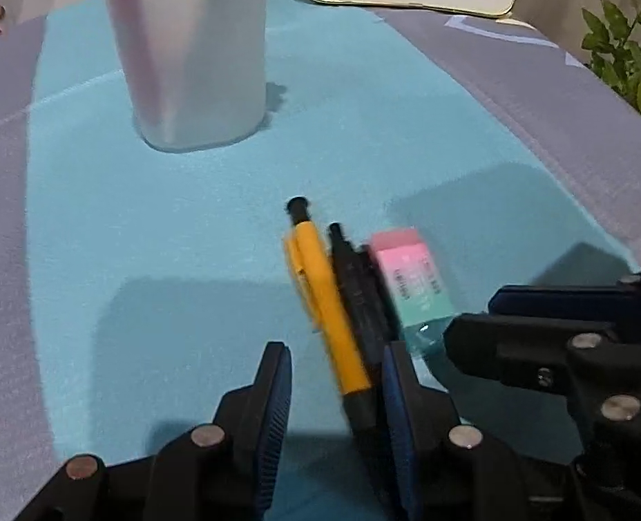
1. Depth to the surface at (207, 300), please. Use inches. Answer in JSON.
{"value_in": 5.8}
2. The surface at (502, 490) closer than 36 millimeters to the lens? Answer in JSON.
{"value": false}
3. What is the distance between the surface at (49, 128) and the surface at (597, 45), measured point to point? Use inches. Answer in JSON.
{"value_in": 24.5}
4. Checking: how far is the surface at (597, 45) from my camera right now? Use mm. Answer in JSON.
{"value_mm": 434}
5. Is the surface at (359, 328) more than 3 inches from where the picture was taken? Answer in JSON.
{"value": true}
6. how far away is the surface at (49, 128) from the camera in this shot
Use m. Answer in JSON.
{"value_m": 0.197}
